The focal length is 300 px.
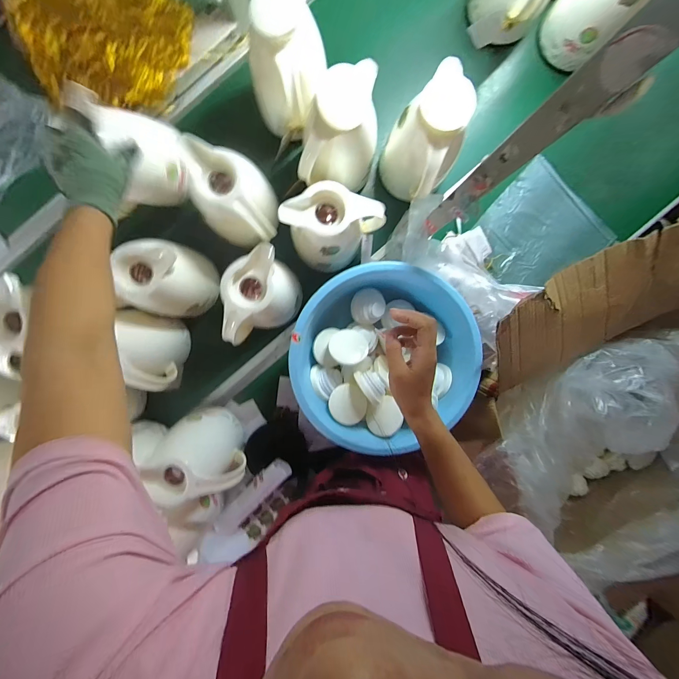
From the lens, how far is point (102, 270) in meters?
0.357

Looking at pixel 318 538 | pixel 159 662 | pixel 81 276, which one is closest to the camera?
pixel 159 662

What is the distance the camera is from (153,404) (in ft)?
2.309

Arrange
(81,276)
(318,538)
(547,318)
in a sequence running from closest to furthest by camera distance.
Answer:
(318,538)
(81,276)
(547,318)

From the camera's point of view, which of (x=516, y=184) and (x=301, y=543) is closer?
(x=301, y=543)

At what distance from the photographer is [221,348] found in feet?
2.545

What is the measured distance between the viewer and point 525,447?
68.9 centimetres

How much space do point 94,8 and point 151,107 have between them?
0.184 m

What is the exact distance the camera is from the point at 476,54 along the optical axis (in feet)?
2.271

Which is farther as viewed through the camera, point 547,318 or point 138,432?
point 138,432

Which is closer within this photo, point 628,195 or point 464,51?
point 464,51

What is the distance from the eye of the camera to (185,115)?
2.208 feet

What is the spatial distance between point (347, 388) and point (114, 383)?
1.371 ft

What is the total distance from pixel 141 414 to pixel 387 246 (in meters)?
0.675

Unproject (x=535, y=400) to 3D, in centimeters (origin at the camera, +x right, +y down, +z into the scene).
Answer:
(46.6, 14.5, 72.3)

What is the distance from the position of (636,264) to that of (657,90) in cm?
47.6

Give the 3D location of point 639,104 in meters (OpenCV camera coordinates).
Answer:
(0.700, -0.549, 0.709)

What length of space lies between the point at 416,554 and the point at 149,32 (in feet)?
3.122

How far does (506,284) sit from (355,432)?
508 millimetres

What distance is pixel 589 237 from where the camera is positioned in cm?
76.6

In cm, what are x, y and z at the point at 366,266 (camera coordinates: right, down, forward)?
(4.9, -13.4, 56.3)

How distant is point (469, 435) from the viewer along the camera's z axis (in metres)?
0.730

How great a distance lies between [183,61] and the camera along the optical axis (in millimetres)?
610
